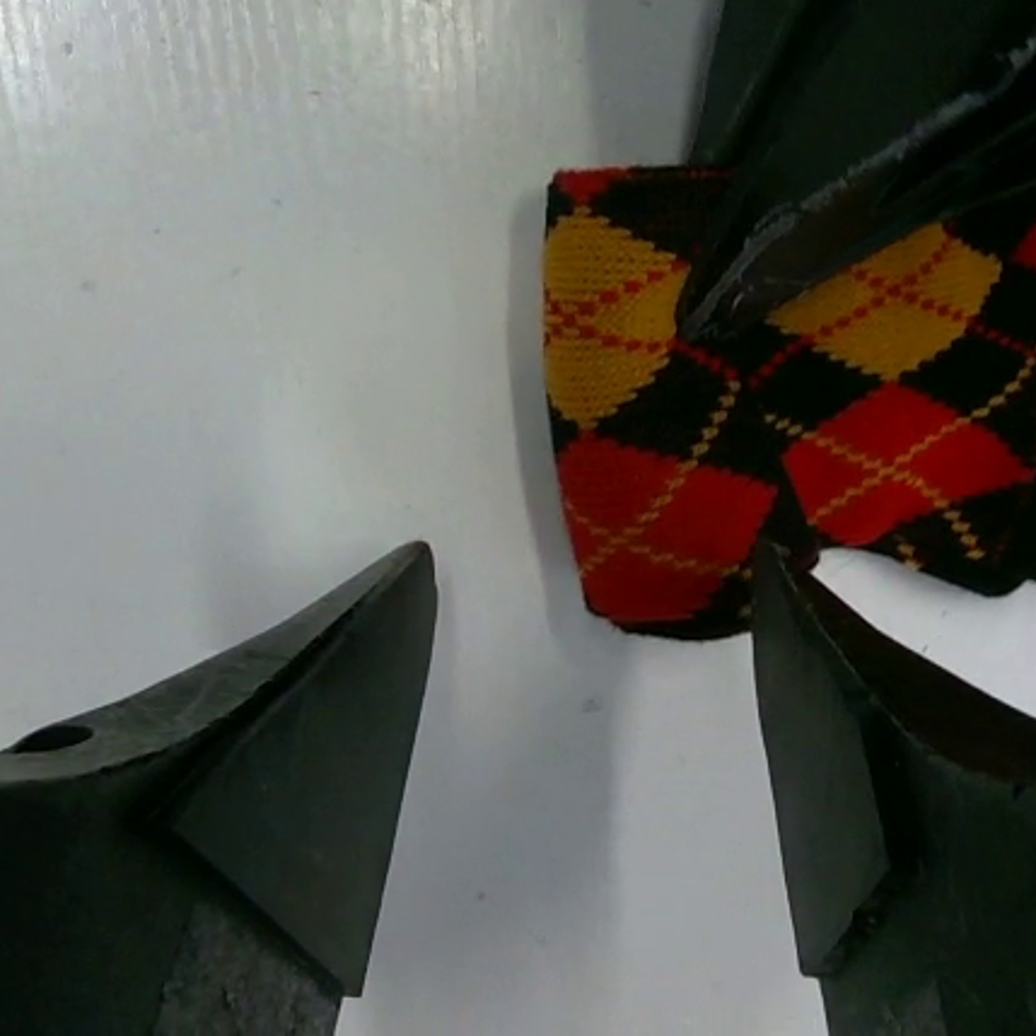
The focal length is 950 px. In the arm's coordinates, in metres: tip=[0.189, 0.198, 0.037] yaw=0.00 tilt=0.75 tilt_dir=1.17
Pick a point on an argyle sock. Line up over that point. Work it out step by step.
Argyle sock: pixel (945, 414)
Where the gripper would land: (538, 518)
Offset right in the image ~ 0.080 m
Offset up in the image ~ 0.018 m
Image right, in the arm's axes = (cos(yaw), sin(yaw)) = (cos(0.00), sin(0.00)) = (1.000, 0.000)
Image up, in the arm's axes = (-sin(yaw), cos(yaw)) = (0.000, 1.000)
Move = offset right * image right + offset up * image up = 0.080 * (1.000, 0.000) + 0.018 * (0.000, 1.000) = (0.080, 0.018) m
New position = tip + move = (0.189, 0.198) + (0.080, 0.018) = (0.269, 0.216) m
Distance to move = sqrt(0.080**2 + 0.018**2) = 0.082 m
Already lined up (within 0.02 m)? 0.082 >= 0.02, so no
